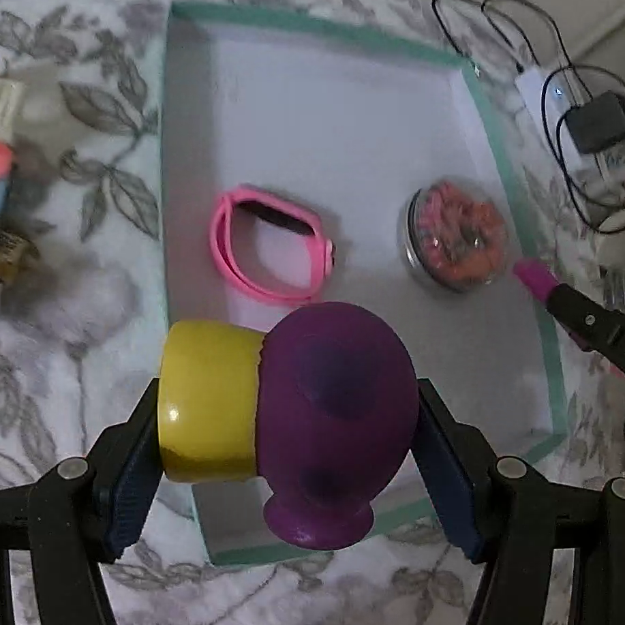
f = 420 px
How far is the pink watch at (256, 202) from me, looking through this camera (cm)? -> Roughly 19.3 cm from the viewpoint.
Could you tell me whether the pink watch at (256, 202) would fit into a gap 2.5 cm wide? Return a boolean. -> false
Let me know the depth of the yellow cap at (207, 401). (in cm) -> The depth is 8.7 cm.
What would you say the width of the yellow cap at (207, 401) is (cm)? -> It measures about 2.2 cm.
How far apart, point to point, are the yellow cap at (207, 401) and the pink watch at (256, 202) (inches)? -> Somewhere around 4.8 in.
